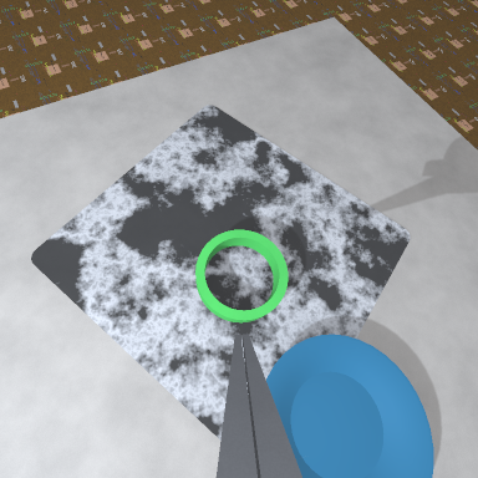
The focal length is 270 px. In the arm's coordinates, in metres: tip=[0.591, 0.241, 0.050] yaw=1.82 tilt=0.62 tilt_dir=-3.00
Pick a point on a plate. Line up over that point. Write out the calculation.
Plate: at (350, 411)
Spot straight below the gripper: (225, 343)
Gap right in the image: about 0.115 m
Gap up in the image: about -0.059 m
Image right, in the arm's axes = (cos(yaw), sin(yaw)) = (cos(1.82), sin(1.82)) = (-0.247, 0.969)
Image up, in the arm's axes = (-sin(yaw), cos(yaw)) = (-0.969, -0.247)
Move = gap right * image right + gap up * image up = 0.115 * (-0.247, 0.969) + (-0.059) * (-0.969, -0.247) = (0.029, 0.126) m
New position = tip + move = (0.591, 0.241) + (0.029, 0.126) = (0.620, 0.367) m
Length of the move = sqrt(0.029^2 + 0.126^2) = 0.129 m
Lined up before moving (within 0.02 m)? 0.129 >= 0.02, so no
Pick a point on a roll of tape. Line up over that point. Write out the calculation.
Roll of tape: at (260, 248)
Spot straight below the gripper: (225, 343)
Gap right in the image: about 0.039 m
Gap up in the image: about 0.097 m
Image right, in the arm's axes = (cos(yaw), sin(yaw)) = (cos(1.82), sin(1.82)) = (-0.247, 0.969)
Image up, in the arm's axes = (-sin(yaw), cos(yaw)) = (-0.969, -0.247)
Move = gap right * image right + gap up * image up = 0.039 * (-0.247, 0.969) + 0.097 * (-0.969, -0.247) = (-0.104, 0.014) m
New position = tip + move = (0.591, 0.241) + (-0.104, 0.014) = (0.487, 0.255) m
Length of the move = sqrt((-0.104)^2 + 0.014^2) = 0.105 m
Lined up before moving (within 0.02 m)? 0.105 >= 0.02, so no
